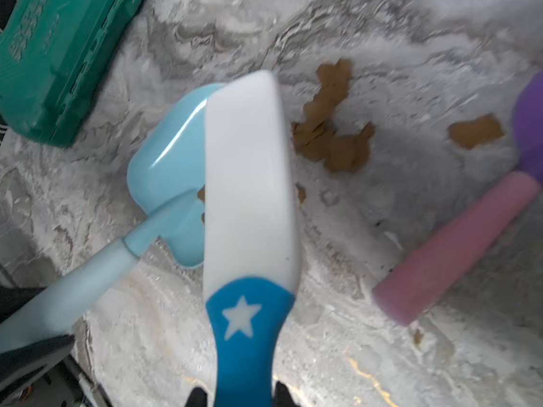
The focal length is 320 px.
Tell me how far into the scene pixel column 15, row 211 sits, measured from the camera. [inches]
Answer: 15.3in, roughly.
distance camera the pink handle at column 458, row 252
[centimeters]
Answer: The pink handle at column 458, row 252 sits about 18.3cm away.
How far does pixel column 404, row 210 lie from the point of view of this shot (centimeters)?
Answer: Pixel column 404, row 210 sits about 22.2cm away.
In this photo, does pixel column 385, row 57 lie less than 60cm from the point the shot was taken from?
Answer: Yes.
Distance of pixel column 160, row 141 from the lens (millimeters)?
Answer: The depth is 169mm.
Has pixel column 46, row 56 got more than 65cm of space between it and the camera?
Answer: No.
